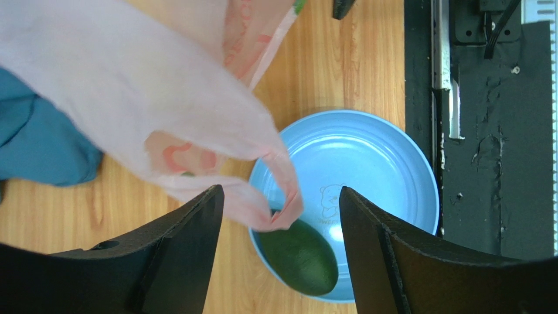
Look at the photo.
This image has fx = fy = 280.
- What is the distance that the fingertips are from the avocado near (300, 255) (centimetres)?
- About 14.0 cm straight-line.
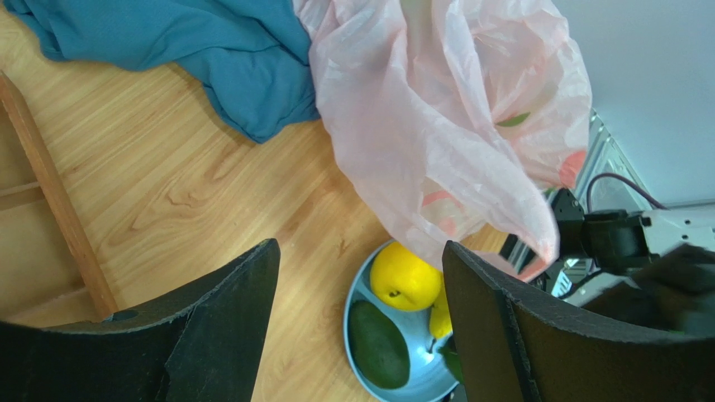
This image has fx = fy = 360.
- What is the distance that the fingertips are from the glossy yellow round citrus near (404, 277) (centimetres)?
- About 24.4 cm straight-line.
